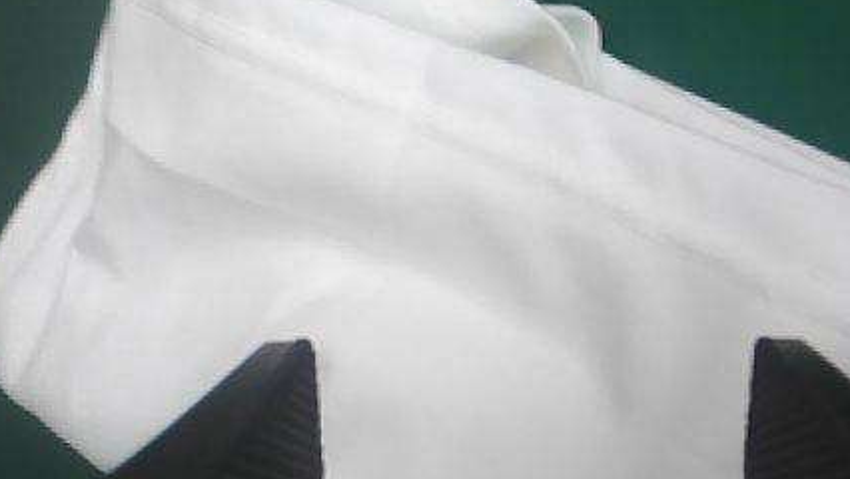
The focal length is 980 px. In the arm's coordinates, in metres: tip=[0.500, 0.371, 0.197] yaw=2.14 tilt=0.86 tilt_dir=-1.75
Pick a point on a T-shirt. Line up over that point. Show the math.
T-shirt: pixel (477, 218)
Going straight down, the gripper lands at: (843, 387)
Offset right in the image ≈ -0.091 m
Offset up in the image ≈ 0.038 m
Image right, in the arm's axes = (cos(yaw), sin(yaw)) = (cos(2.14), sin(2.14)) = (-0.539, 0.842)
Image up, in the arm's axes = (-sin(yaw), cos(yaw)) = (-0.842, -0.539)
Move = offset right × image right + offset up × image up = -0.091 × (-0.539, 0.842) + 0.038 × (-0.842, -0.539) = (0.017, -0.097) m
Goal = tip + move = (0.500, 0.371) + (0.017, -0.097) = (0.517, 0.274) m
Length of the move = √(0.017² + (-0.097)²) = 0.098 m
Lined up already (within 0.02 m)? 0.098 ≥ 0.02, so no
